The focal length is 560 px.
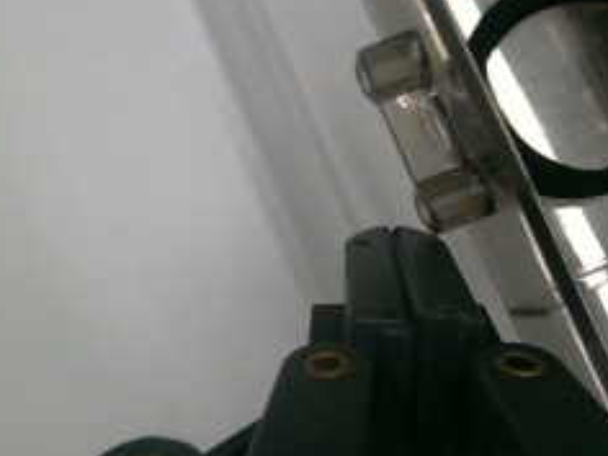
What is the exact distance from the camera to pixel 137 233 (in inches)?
5.37

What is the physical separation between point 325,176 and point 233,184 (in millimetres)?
23

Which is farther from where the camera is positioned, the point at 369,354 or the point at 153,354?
the point at 153,354

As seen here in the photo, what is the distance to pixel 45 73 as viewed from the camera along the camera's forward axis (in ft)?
0.468

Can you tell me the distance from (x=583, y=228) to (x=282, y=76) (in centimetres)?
8.8

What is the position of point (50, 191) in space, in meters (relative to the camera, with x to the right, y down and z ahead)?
(-0.060, -0.009, 0.137)

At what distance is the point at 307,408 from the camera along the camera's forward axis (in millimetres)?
61

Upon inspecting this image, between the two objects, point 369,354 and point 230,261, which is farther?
point 230,261

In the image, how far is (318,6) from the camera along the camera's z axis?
150 mm

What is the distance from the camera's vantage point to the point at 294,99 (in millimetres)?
145

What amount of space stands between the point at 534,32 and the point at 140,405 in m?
0.140

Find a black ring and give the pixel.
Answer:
(583,83)

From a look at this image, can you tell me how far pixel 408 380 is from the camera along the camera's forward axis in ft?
0.239

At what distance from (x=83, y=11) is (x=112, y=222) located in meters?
0.055

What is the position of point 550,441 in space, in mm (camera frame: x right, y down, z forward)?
(24, 21, 54)

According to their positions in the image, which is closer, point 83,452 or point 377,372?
point 377,372

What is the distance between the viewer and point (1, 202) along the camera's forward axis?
13.6 centimetres

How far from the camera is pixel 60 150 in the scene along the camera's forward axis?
0.457 ft
